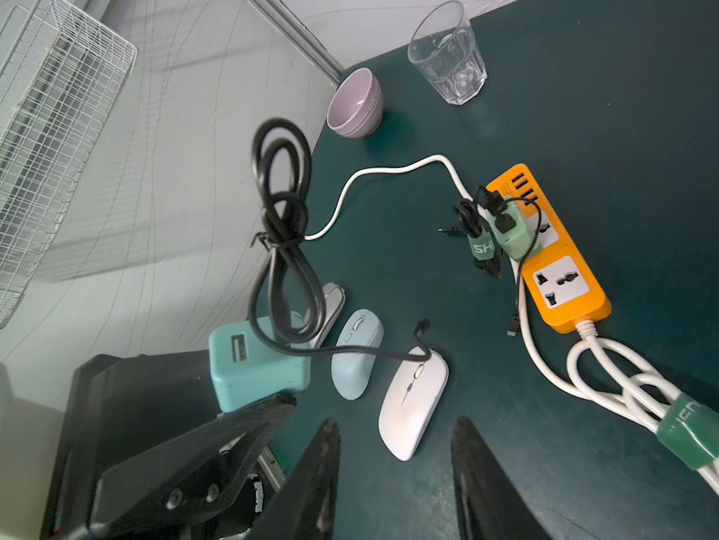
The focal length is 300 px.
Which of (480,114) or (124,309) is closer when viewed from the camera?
(480,114)

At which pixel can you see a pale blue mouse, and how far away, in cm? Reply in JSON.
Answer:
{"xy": [354, 375], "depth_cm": 39.0}

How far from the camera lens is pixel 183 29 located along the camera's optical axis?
573 mm

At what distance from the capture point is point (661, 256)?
0.22 meters

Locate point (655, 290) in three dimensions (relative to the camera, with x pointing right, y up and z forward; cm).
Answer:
(23.7, -1.5, 21.9)

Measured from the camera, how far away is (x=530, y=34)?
0.38 metres

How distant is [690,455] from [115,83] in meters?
0.80

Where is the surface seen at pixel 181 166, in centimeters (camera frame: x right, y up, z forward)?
(-33.6, 18.6, 61.4)

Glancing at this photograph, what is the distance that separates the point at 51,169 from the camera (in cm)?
50.6

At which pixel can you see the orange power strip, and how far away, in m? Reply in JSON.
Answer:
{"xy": [561, 279], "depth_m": 0.245}

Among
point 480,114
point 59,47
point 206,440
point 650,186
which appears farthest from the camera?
point 59,47

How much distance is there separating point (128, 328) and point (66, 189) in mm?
242

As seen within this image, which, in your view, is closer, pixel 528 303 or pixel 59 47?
pixel 528 303

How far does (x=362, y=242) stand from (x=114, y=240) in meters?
0.44

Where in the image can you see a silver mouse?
[332,301]

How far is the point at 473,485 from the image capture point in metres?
0.07

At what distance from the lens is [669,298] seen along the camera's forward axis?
0.21 metres

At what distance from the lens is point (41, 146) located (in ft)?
1.62

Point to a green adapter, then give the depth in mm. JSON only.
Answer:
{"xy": [512, 235], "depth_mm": 240}

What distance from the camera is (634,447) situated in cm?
20.5

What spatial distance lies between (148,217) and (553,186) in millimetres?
665
